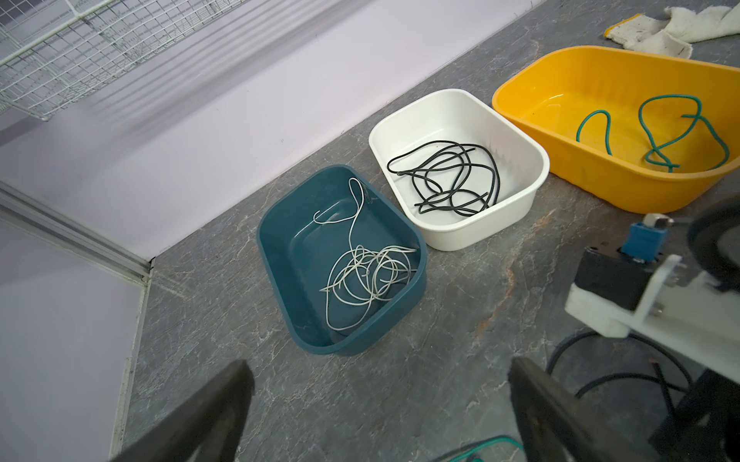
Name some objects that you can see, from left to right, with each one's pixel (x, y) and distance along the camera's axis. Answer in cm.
- dark teal plastic bin: [298, 254], 40.4 cm
- white cable: [376, 272], 32.9 cm
- white plastic bin: [454, 114], 42.3 cm
- black cable: [454, 155], 40.5 cm
- yellow plastic bin: [581, 104], 38.5 cm
- green cable: [655, 156], 30.1 cm

